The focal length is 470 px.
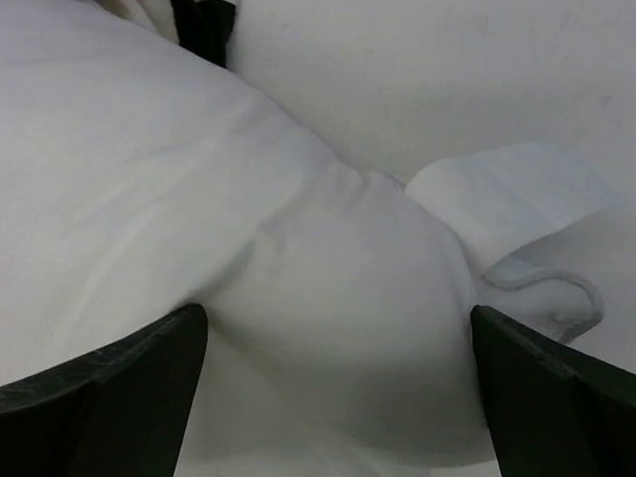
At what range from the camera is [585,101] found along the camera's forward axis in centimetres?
32.4

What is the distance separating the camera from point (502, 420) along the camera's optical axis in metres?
0.116

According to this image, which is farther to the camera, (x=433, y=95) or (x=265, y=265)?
(x=433, y=95)

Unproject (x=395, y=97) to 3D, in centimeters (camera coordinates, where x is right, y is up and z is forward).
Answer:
(5.7, 10.3, 34.6)

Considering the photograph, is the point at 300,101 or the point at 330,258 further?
the point at 300,101

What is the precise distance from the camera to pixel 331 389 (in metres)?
0.155

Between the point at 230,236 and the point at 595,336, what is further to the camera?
the point at 595,336

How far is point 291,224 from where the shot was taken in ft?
0.526

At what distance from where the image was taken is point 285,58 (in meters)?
0.360

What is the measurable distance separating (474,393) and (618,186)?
0.814 feet

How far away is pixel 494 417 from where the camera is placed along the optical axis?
4.87 inches

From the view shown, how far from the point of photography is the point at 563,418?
0.271 ft

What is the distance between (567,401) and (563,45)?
1.061 feet

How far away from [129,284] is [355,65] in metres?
0.255

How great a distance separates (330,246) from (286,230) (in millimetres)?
16

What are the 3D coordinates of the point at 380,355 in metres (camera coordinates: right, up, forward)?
(0.020, -0.038, 0.148)

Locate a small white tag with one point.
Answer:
[512,203]

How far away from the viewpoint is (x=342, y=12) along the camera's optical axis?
0.353 meters
